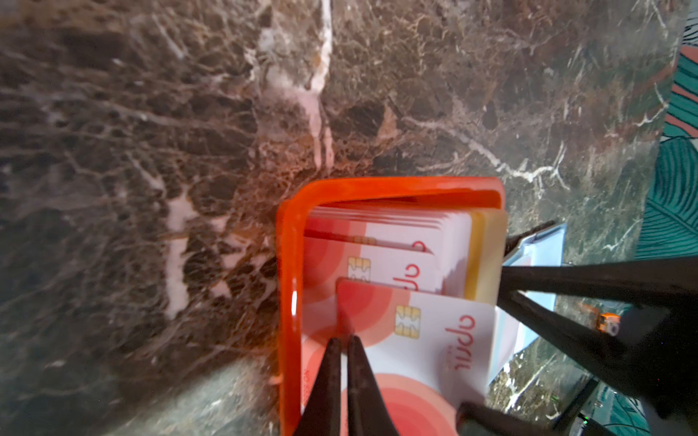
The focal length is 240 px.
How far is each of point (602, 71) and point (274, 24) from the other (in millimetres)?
324

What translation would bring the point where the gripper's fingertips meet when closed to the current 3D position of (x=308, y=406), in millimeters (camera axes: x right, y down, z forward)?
(-8, -3, -31)

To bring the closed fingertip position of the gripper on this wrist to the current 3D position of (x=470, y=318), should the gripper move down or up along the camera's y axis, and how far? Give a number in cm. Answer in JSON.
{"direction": "up", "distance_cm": 1.7}

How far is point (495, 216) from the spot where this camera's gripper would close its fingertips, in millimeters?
79

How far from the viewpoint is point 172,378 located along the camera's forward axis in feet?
0.282

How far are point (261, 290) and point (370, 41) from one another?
108 mm

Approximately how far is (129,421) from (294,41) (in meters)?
0.135

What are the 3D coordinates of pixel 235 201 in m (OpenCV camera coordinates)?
(-0.038, -0.003, 0.087)

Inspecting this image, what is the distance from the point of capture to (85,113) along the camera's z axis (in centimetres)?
6.5

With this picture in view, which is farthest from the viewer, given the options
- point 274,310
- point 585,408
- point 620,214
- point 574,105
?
point 585,408

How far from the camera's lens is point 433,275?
0.282ft

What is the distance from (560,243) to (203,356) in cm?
29.4

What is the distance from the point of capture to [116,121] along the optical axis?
0.224 feet

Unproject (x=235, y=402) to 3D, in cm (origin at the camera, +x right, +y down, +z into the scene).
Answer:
(-4.3, 7.3, 9.9)

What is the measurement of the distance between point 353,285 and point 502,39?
168 millimetres

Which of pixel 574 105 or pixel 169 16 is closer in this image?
pixel 169 16

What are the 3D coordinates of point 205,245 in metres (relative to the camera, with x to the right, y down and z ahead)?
(-0.047, 0.011, 0.085)

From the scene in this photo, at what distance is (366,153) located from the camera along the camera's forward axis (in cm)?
11.3

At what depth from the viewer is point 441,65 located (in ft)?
0.421

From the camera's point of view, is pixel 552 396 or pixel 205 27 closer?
pixel 205 27

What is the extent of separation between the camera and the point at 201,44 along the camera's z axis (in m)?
0.075

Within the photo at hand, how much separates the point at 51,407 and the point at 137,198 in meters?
0.062

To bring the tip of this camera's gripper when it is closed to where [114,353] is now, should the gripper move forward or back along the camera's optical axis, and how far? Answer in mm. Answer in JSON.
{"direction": "back", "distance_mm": 18}

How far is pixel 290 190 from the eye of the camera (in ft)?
0.317

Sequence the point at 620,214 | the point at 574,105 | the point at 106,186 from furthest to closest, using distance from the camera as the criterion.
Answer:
the point at 620,214 → the point at 574,105 → the point at 106,186

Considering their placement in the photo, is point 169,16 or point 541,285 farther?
point 541,285

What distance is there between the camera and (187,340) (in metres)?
0.086
